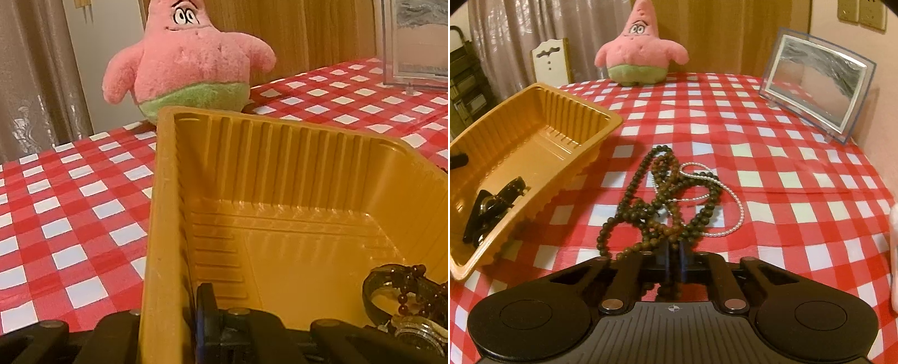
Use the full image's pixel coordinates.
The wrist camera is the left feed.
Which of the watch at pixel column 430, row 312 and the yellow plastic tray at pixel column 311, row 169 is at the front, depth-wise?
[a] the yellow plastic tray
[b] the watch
[b]
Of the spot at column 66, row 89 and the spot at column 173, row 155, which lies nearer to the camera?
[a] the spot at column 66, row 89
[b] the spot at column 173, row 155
[b]
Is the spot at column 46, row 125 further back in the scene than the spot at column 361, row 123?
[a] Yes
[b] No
[a]
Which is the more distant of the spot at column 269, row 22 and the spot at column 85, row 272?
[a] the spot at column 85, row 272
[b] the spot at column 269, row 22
[b]
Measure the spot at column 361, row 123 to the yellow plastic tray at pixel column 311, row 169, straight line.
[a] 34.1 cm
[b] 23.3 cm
[b]
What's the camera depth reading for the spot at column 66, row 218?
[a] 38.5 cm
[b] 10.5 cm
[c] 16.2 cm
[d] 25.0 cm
[a]
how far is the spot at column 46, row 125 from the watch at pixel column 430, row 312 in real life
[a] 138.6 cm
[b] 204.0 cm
[a]
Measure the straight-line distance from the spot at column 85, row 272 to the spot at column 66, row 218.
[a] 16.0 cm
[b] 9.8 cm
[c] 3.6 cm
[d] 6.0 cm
[b]
